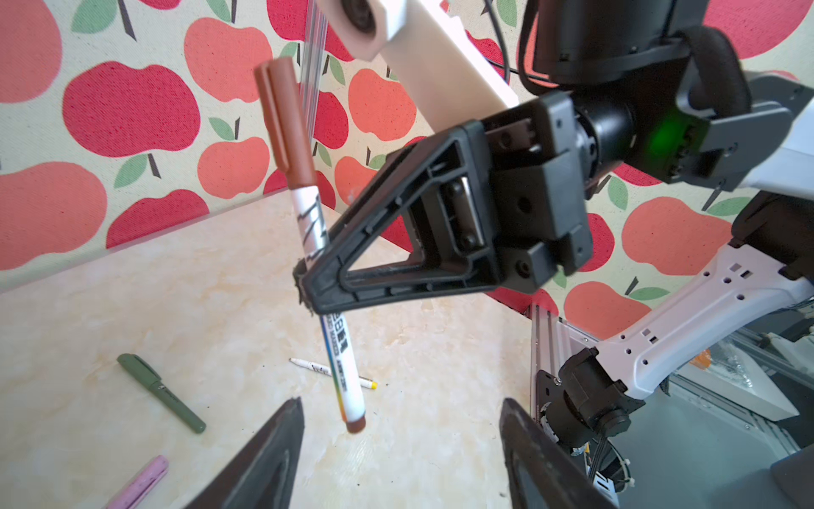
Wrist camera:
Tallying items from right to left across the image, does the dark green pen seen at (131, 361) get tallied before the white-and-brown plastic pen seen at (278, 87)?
no

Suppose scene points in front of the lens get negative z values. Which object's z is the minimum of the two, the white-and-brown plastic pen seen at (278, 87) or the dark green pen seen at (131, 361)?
the dark green pen

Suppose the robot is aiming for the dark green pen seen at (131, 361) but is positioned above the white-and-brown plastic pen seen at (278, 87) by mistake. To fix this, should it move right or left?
left

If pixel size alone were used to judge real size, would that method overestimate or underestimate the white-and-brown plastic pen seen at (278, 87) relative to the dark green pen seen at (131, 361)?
overestimate

